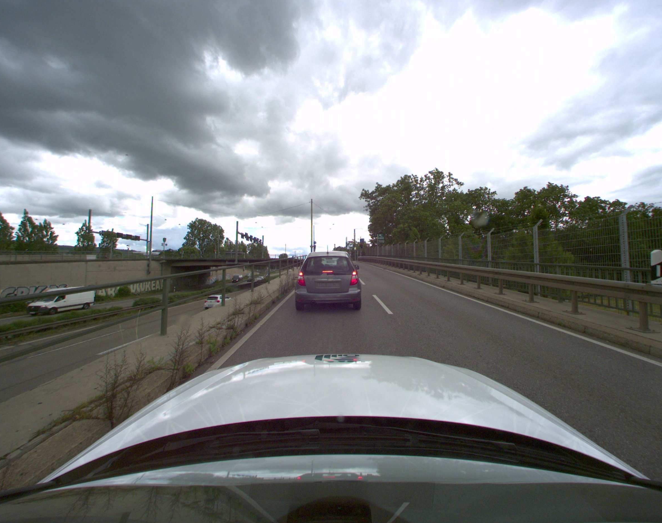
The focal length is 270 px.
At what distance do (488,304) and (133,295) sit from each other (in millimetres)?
54657

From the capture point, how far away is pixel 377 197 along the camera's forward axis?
45.2m

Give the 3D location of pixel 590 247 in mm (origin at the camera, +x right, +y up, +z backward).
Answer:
(6280, 334, -6468)

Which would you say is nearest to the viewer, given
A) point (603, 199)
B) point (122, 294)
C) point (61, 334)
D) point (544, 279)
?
point (544, 279)

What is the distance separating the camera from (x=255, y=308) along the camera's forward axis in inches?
249

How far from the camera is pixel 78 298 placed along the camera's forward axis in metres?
31.0

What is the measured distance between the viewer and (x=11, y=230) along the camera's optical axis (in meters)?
38.4

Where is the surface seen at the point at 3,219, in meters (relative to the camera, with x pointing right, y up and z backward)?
(-45.64, 5.80, -38.27)

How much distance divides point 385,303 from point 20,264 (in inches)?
1647

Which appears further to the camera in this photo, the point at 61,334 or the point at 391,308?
the point at 61,334

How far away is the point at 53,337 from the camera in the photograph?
18.2 metres

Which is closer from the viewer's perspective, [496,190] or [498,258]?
[498,258]

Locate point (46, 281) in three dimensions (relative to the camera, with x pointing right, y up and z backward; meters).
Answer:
(-33.98, -2.39, -33.02)

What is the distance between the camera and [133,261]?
47.5 meters

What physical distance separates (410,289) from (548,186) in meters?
70.2

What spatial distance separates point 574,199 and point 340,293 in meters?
74.7

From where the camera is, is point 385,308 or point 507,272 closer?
point 385,308

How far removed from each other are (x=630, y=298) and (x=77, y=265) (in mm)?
50969

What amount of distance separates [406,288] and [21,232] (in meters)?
65.4

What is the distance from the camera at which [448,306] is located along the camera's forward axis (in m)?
7.45

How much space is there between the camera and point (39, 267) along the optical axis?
32173 millimetres

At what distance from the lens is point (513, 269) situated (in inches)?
357

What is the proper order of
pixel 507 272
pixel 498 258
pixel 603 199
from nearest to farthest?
pixel 507 272 < pixel 498 258 < pixel 603 199
